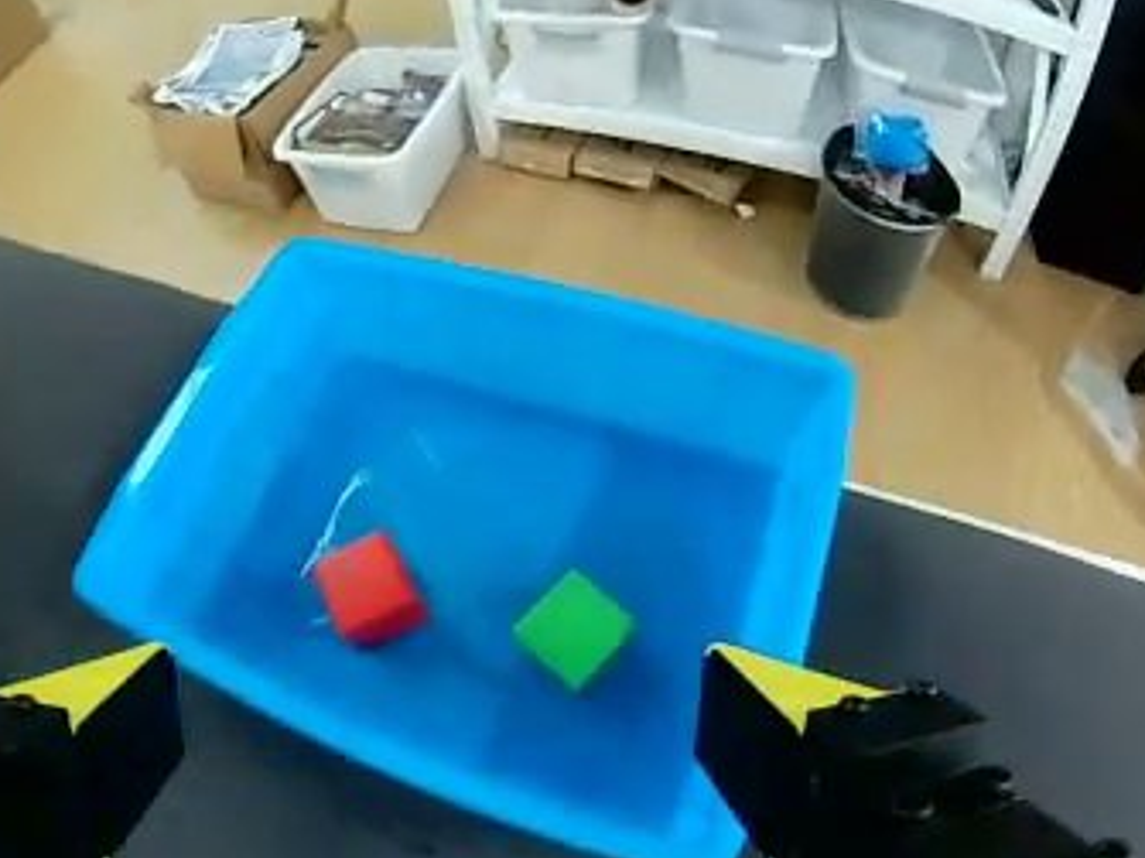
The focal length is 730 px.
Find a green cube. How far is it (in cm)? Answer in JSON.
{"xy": [572, 630], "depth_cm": 23.0}
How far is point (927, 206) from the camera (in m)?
0.991
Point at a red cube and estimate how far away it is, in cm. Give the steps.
Location: (367, 589)
Edge pixels: (347, 548), (392, 637)
Size in pixels = sqrt((392 - 347)^2 + (637 - 548)^2) = 100 px
True size ≈ 3.6 cm
Distance = focal length * true size / size in pixels = 730 * 3.6 / 100 = 26.3 cm
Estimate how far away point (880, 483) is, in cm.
98.1
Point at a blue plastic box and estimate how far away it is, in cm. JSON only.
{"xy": [528, 429], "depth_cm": 30.0}
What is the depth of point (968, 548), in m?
0.240
